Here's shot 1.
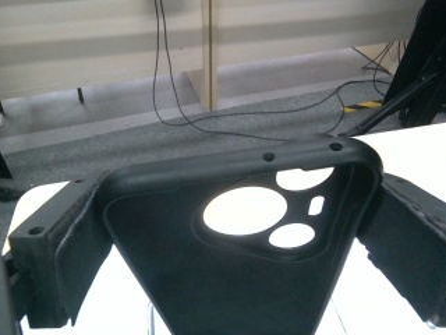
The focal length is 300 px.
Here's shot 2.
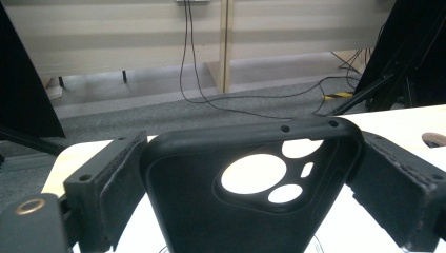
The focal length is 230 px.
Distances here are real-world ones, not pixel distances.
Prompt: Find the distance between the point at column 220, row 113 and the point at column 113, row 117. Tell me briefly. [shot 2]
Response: About 0.662 m.

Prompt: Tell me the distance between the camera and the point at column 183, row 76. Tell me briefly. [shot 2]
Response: The point at column 183, row 76 sits about 1.722 m away.

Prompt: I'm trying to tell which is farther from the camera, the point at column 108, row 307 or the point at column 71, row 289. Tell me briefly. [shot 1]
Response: The point at column 108, row 307 is further away.

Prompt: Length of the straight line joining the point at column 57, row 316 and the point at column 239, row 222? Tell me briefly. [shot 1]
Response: It's about 0.231 m.

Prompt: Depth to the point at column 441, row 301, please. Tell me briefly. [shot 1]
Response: Roughly 0.070 m.

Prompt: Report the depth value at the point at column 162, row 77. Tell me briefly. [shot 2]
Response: Looks like 1.725 m.

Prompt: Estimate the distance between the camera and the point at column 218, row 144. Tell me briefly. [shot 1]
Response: Roughly 1.438 m from the viewpoint.

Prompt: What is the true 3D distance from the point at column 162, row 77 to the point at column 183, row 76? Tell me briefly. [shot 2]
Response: About 0.160 m apart.

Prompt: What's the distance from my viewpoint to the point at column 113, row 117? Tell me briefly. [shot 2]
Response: That's 1.399 m.

